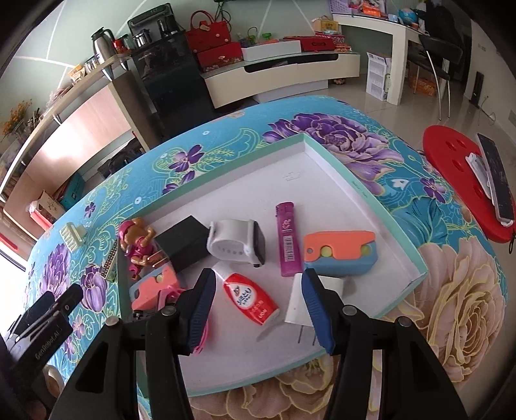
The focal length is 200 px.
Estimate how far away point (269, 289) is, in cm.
17.8
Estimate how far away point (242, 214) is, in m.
0.23
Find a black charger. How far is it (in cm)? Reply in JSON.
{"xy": [182, 242], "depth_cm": 18.0}
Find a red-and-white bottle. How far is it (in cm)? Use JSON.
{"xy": [252, 299], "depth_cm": 15.7}
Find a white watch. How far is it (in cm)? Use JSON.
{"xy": [237, 242], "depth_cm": 15.5}
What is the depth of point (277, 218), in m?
0.21
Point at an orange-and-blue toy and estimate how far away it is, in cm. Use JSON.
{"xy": [340, 254], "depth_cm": 16.1}
